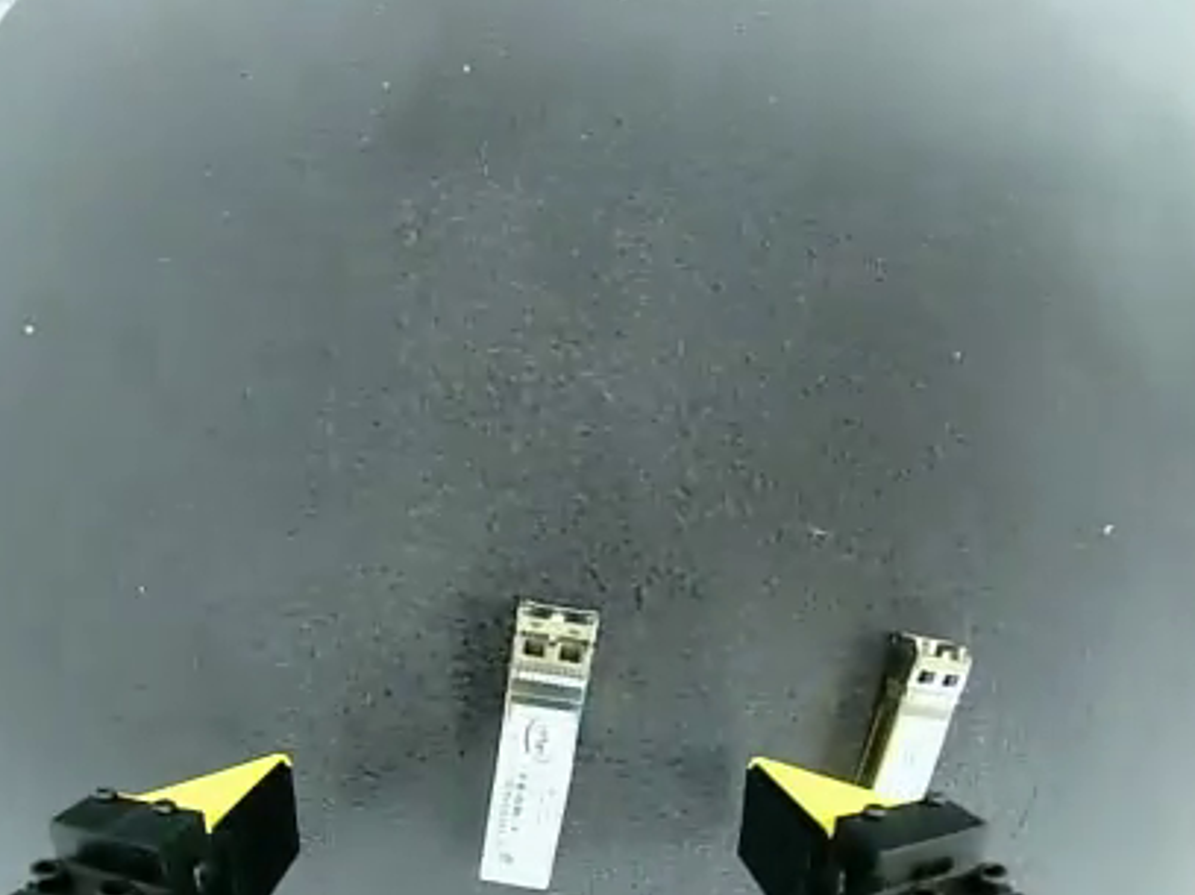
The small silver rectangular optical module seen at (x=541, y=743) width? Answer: 1.4 centimetres wide.
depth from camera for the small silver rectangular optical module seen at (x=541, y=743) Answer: Estimated at 10.8 centimetres.
